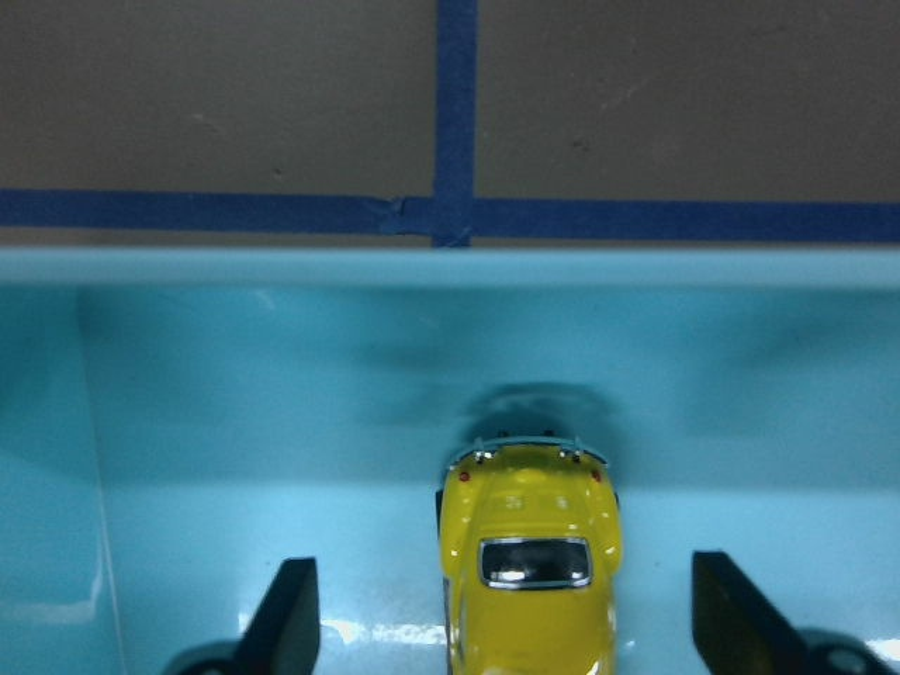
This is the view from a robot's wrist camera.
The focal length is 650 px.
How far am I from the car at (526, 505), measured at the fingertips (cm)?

2.0

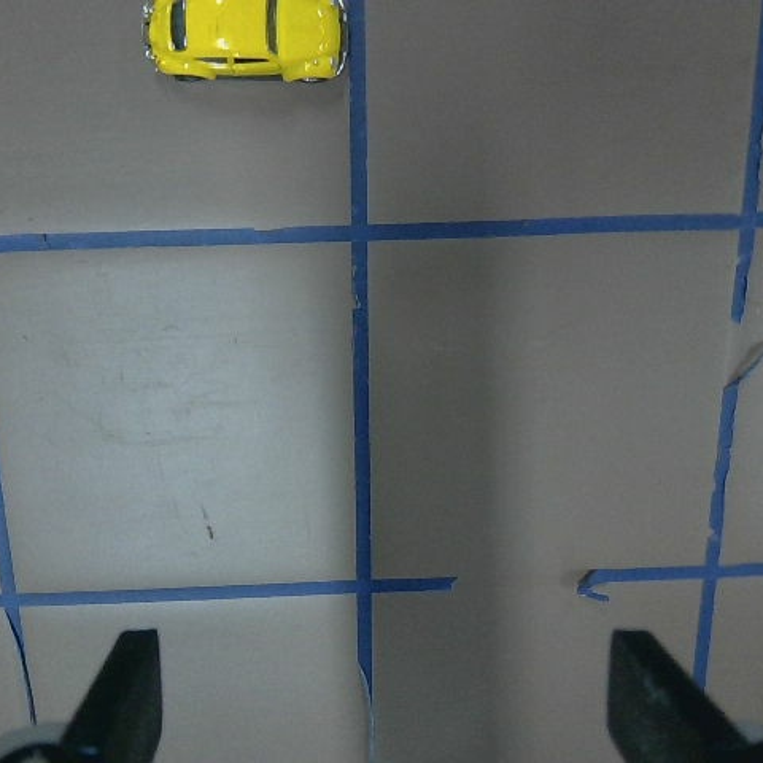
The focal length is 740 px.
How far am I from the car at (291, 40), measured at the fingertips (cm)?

34.3

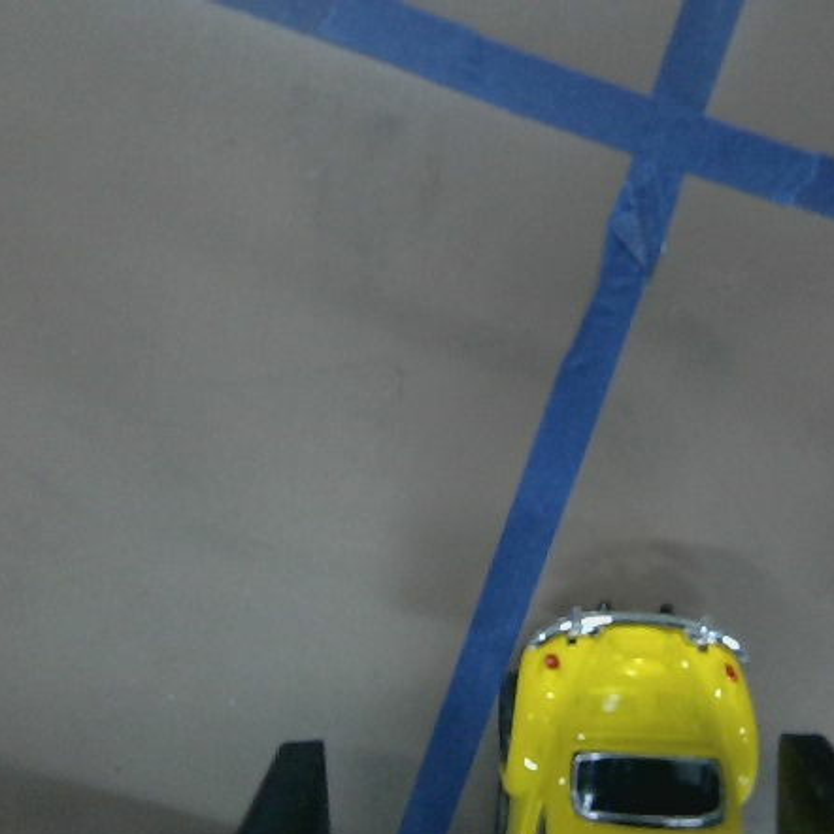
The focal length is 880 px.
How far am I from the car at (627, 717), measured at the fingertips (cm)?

1.9

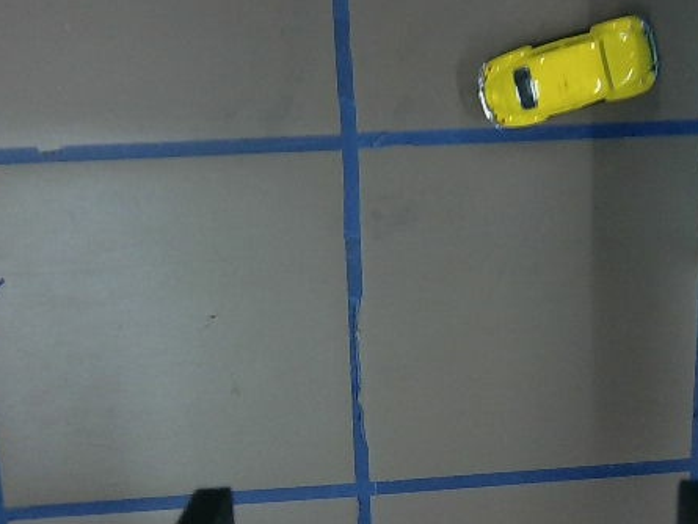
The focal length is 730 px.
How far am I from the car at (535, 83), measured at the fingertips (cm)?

32.7

